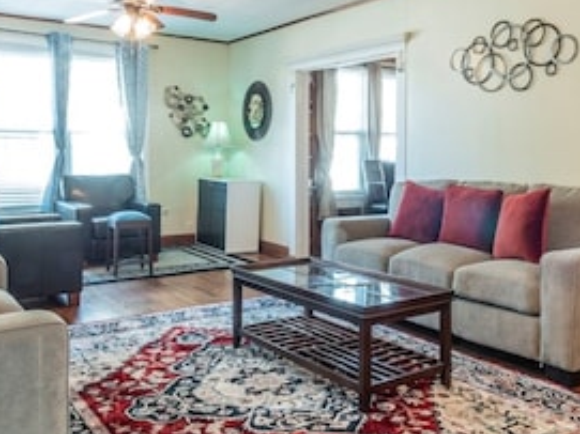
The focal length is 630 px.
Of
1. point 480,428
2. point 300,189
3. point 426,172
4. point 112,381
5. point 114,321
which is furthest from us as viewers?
point 300,189

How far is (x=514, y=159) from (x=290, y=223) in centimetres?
302

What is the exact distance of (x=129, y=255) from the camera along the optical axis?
20.7 ft

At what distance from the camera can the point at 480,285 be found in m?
3.38

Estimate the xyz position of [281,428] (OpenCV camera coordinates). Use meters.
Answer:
(-0.03, 0.85, 2.54)

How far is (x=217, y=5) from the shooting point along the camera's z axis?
580cm

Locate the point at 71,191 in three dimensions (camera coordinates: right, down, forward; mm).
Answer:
(-2201, -265, 6469)

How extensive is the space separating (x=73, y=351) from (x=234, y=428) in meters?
1.38

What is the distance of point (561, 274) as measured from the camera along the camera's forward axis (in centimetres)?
297

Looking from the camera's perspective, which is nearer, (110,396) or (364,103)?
(110,396)

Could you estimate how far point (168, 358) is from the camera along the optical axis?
339 cm

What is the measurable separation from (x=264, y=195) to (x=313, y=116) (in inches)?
42.0

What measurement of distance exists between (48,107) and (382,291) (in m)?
4.91

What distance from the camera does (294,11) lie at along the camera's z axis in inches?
238

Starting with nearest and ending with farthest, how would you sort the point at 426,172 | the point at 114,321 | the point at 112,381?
the point at 112,381 → the point at 114,321 → the point at 426,172

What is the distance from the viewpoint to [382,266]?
3.99 metres

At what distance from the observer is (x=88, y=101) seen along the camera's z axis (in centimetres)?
688

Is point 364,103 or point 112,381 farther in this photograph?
point 364,103

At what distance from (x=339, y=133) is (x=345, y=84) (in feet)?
1.97

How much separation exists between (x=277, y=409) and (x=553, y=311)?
1404 mm

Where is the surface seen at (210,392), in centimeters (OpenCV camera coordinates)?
(-36, 80, 292)

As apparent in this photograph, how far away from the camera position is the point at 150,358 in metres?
3.39

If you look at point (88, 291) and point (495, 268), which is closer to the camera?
point (495, 268)
